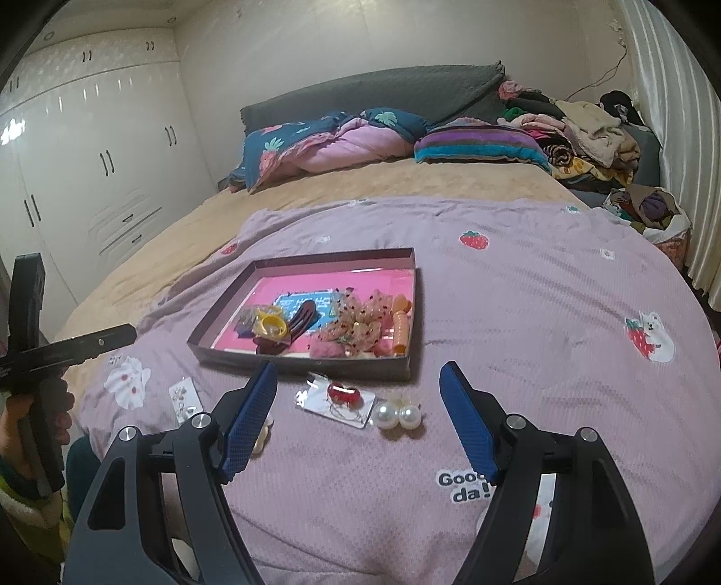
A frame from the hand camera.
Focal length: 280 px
How far away from the viewer does pixel (519, 158) sit, in mm? Number only.

950

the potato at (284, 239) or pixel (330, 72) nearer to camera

not in view

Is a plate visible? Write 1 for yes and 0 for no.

0

How far back from the lens is pixel (320, 72), in mm? Number only.

1726

Where in the image do you see the lilac blanket, and how far from the camera (in mm)?

(518, 315), 311 mm

